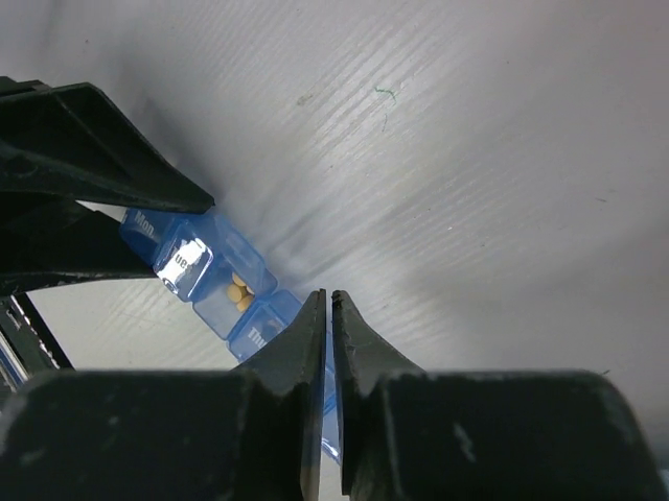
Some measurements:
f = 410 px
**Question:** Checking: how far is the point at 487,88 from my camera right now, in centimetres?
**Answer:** 14.8 cm.

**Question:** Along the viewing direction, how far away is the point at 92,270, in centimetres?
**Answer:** 20.1 cm.

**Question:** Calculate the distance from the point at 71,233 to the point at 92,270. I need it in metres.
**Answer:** 0.025 m.

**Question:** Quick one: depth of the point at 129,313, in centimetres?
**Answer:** 26.4 cm.

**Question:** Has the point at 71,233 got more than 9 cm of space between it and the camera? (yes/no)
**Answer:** Yes.

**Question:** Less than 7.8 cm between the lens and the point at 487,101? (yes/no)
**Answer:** No.

